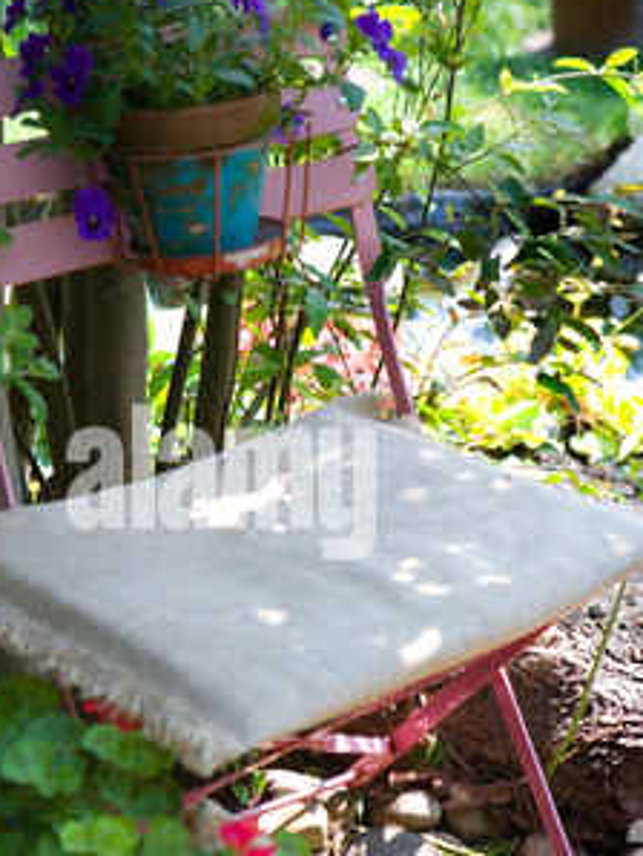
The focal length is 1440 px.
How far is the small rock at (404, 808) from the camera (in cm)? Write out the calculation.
Edge pixels: (374, 812), (442, 812)
Actual span ~ 10.8 cm
Span in pixels = 442 - 374 = 68 px
Distance from the camera = focal length * actual span / span in pixels = 1440 * 10.8 / 68 = 228.7 cm
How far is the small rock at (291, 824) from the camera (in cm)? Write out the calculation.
Edge pixels: (260, 822), (329, 822)
Actual span ~ 10.7 cm
Span in pixels = 329 - 260 = 69 px
Distance from the camera = focal length * actual span / span in pixels = 1440 * 10.7 / 69 = 223.3 cm
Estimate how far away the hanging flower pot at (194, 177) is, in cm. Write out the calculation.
Edge pixels: (107, 170), (267, 170)
Actual span ~ 19.2 cm
Span in pixels = 267 - 107 = 160 px
Distance from the camera = focal length * actual span / span in pixels = 1440 * 19.2 / 160 = 172.8 cm
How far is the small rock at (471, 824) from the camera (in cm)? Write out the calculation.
Edge pixels: (445, 824), (496, 824)
Actual span ~ 8.3 cm
Span in pixels = 496 - 445 = 51 px
Distance from the camera = focal length * actual span / span in pixels = 1440 * 8.3 / 51 = 234.4 cm
